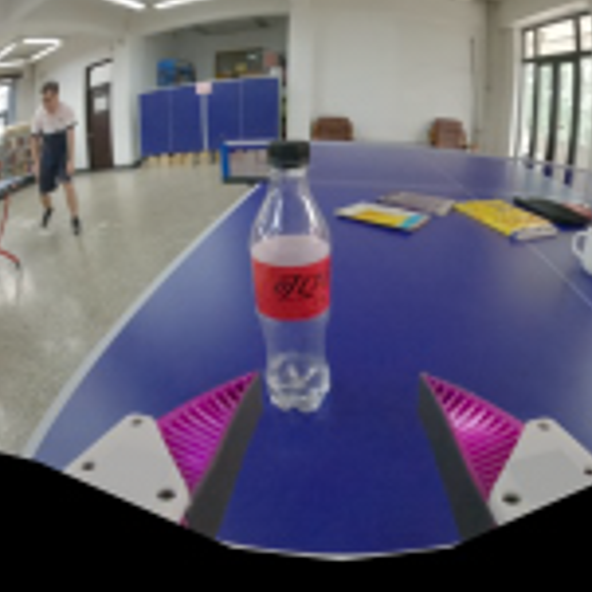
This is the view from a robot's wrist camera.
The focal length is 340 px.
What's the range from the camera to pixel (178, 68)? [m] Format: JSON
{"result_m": 6.82}
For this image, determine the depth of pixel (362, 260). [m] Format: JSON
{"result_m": 0.63}
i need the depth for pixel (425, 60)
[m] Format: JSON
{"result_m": 4.85}
